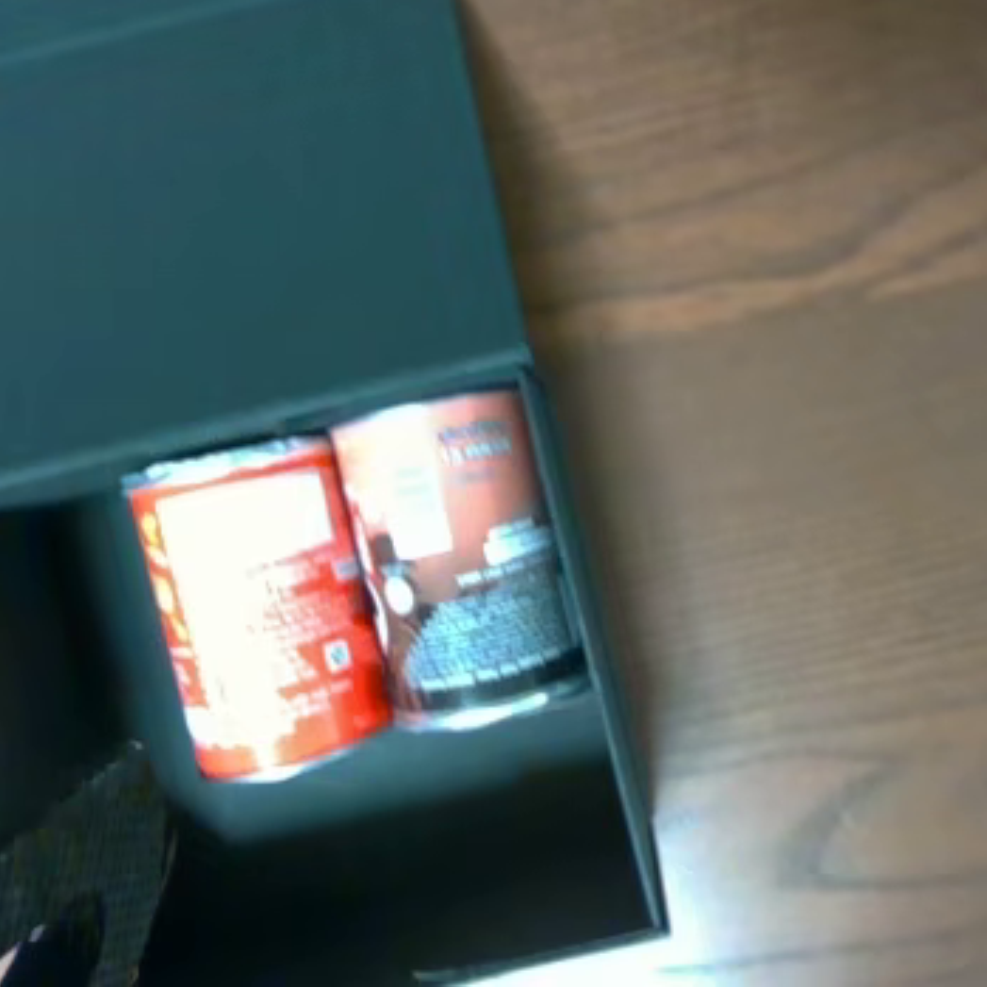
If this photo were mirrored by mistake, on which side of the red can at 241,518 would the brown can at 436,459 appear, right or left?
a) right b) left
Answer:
b) left
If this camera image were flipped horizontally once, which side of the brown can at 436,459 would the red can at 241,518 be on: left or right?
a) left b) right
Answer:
b) right
